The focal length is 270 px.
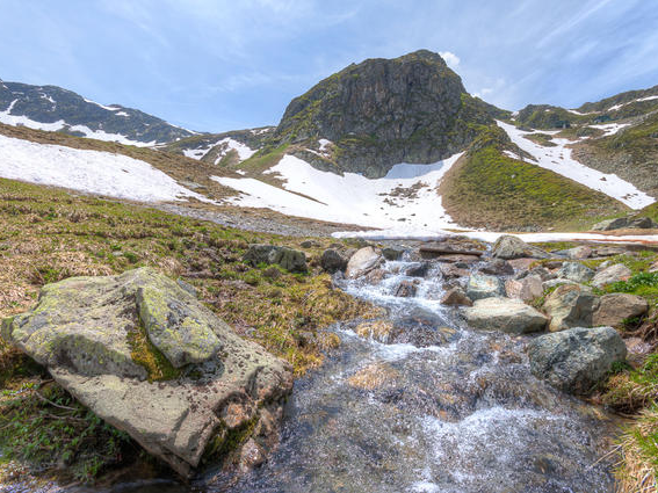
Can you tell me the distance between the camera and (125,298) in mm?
6345

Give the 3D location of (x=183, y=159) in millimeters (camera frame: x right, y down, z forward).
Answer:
(-32899, -19728, 61852)

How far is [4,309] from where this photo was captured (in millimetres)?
6634

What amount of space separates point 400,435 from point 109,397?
5939 mm

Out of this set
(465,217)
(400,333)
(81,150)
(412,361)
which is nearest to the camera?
(412,361)

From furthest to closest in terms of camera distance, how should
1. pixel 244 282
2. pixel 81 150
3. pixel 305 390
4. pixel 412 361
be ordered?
pixel 81 150 → pixel 244 282 → pixel 412 361 → pixel 305 390

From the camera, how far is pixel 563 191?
6595 centimetres

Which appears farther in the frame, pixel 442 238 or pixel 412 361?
pixel 442 238

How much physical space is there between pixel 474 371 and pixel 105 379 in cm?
947

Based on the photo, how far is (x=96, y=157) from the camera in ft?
138

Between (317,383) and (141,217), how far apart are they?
17.4 m

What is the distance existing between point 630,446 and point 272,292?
1129 cm

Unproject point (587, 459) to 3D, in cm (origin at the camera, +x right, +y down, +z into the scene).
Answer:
(539, 445, 567)

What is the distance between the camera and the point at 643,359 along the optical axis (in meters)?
7.32

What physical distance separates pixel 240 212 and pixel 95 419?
35701mm

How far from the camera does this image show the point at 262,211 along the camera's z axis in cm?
4462

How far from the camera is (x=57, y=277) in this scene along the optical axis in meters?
9.10

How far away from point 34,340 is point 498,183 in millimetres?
91984

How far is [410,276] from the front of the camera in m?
18.7

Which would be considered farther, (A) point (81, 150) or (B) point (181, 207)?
(A) point (81, 150)

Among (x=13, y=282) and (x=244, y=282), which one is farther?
(x=244, y=282)

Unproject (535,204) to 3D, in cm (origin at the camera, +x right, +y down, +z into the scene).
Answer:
(4889, -983, 6444)

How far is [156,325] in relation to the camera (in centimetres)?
560
